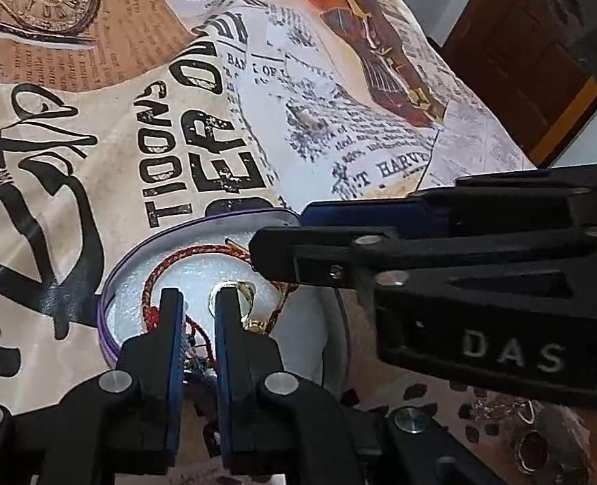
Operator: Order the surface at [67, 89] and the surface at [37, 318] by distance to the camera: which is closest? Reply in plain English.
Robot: In the depth comparison of the surface at [67, 89] and the surface at [37, 318], the closer one is the surface at [37, 318].
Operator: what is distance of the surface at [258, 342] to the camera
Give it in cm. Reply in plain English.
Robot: The surface at [258, 342] sits 10.0 cm from the camera.
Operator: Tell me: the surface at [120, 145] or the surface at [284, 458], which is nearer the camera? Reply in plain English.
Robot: Looking at the surface at [120, 145] and the surface at [284, 458], the camera sits closer to the surface at [284, 458].
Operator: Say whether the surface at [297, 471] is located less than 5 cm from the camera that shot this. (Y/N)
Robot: N
